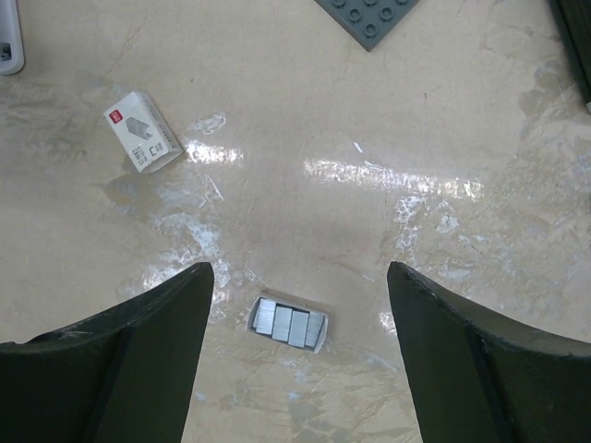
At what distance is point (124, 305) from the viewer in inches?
3.81

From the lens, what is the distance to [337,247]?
0.916ft

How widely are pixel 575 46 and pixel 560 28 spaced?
0.076 ft

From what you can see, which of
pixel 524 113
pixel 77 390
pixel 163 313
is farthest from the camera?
pixel 524 113

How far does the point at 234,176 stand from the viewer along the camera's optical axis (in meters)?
0.28

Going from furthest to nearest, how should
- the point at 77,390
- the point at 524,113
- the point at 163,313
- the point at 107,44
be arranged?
1. the point at 107,44
2. the point at 524,113
3. the point at 163,313
4. the point at 77,390

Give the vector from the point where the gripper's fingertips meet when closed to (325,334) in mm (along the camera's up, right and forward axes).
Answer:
(-62, 18, 120)

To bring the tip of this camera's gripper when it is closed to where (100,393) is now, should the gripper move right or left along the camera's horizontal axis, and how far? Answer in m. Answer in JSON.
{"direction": "left", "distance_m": 0.037}

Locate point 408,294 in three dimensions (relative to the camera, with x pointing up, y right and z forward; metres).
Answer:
(-0.023, 0.036, 0.122)

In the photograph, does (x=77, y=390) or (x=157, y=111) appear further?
(x=157, y=111)

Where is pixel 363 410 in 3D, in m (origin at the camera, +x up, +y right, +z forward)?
(-0.144, 0.048, 0.284)

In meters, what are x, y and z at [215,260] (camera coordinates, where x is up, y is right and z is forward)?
(-0.027, -0.069, 0.287)

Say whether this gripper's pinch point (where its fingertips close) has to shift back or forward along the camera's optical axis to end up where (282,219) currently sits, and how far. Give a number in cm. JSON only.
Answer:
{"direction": "forward", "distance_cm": 13.2}

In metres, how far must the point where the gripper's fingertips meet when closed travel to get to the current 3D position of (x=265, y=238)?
0.14

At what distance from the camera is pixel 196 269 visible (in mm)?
132

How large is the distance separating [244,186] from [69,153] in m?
0.15

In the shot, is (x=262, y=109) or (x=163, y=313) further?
(x=262, y=109)

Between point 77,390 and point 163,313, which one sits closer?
point 77,390

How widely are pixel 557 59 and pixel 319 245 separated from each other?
219 millimetres

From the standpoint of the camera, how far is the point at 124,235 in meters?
0.29

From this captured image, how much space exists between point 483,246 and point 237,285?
0.622 feet

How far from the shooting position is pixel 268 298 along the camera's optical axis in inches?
10.77

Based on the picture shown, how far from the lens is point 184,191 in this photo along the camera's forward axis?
0.941ft

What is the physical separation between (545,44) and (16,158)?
1.382 ft

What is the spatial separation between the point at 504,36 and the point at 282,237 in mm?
221

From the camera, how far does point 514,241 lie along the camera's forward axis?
0.27 m

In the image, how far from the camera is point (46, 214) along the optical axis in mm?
297
